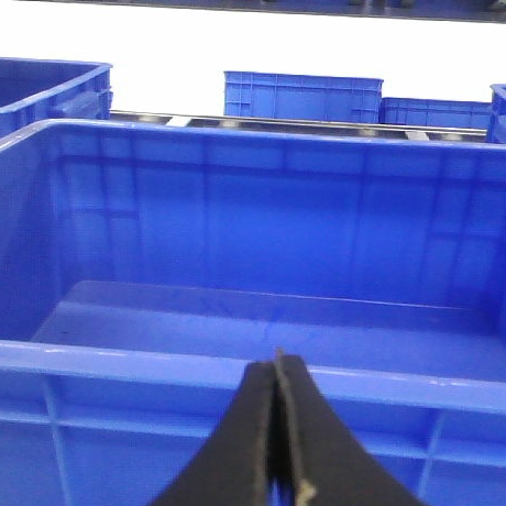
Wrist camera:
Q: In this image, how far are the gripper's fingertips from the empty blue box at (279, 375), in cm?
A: Distance is 1.6 cm.
